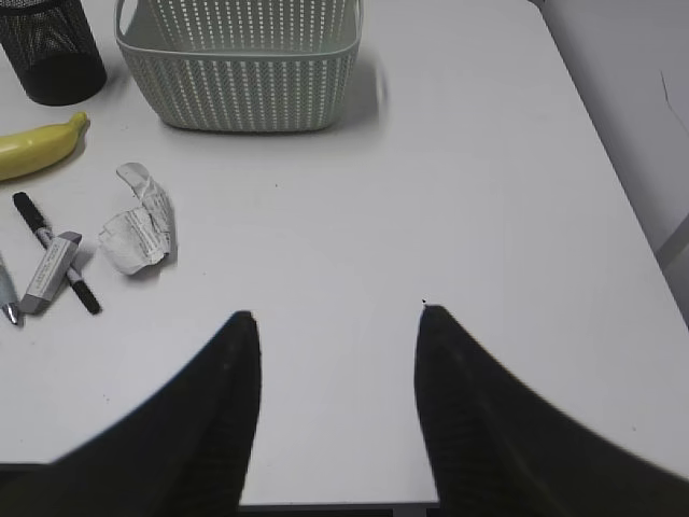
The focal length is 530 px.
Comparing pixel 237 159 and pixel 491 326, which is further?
pixel 237 159

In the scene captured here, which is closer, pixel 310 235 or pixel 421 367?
pixel 421 367

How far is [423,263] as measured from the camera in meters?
0.403

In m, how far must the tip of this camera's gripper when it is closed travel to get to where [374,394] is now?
0.231

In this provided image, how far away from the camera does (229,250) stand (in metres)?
0.405

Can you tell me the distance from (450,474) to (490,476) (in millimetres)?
25

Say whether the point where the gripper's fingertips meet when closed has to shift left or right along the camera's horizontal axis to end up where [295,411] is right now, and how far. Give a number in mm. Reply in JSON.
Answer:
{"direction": "left", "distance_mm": 31}

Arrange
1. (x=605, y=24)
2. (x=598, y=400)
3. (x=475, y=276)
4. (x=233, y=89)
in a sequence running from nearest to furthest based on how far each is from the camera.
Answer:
(x=598, y=400) → (x=475, y=276) → (x=233, y=89) → (x=605, y=24)

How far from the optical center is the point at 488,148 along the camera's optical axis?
0.485 meters

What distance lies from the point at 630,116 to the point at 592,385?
0.924ft

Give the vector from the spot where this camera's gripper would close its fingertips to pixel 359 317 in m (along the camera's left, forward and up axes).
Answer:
(-0.010, 0.251, -0.030)

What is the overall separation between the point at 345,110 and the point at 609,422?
343 millimetres

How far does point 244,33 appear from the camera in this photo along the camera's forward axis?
545 mm

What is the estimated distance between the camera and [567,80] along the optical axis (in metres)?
0.551

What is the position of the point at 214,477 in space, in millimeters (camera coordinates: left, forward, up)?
(20, 80, -36)

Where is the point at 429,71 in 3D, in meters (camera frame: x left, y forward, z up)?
(-0.086, 0.555, 0.175)

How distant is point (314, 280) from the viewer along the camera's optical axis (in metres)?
0.390

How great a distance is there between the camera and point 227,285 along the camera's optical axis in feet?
1.265

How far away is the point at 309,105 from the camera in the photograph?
0.457 meters

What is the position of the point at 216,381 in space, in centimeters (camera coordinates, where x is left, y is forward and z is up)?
(2.1, 8.6, -2.3)

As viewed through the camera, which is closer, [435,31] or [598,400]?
[598,400]

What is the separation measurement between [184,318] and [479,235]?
9.14 inches

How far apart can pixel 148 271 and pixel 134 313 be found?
0.117 ft

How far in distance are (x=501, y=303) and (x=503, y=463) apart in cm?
33.0

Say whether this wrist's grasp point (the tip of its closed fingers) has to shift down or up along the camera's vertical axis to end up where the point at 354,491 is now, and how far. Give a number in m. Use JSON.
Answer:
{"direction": "down", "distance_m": 0.120}

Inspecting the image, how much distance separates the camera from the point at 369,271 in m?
0.396

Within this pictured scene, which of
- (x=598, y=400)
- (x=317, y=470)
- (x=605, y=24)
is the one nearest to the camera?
(x=317, y=470)
